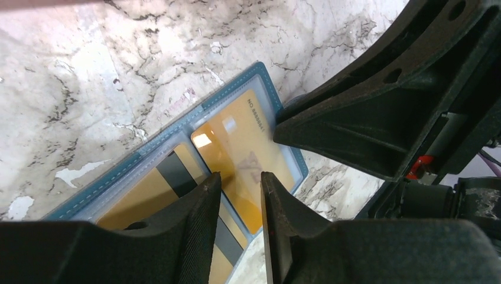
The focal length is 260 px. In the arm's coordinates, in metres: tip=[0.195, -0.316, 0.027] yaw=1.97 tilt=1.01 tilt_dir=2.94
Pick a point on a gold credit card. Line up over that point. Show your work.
Gold credit card: at (242, 142)
Spot straight below the gripper: (221, 172)
Gap right in the image ≈ 0.016 m
Gap up in the image ≈ 0.017 m
Image right, in the arm's axes = (cos(yaw), sin(yaw)) = (cos(1.97), sin(1.97)) = (-0.389, 0.921)
Image up, in the arm's axes = (-sin(yaw), cos(yaw)) = (-0.921, -0.389)
Move = gap right * image right + gap up * image up = 0.016 * (-0.389, 0.921) + 0.017 * (-0.921, -0.389) = (-0.022, 0.008) m
Goal = tip + move = (0.195, -0.316) + (-0.022, 0.008) = (0.173, -0.308) m
Length of the move = sqrt((-0.022)^2 + 0.008^2) = 0.023 m
Lined up already (within 0.02 m)? 0.023 >= 0.02, so no
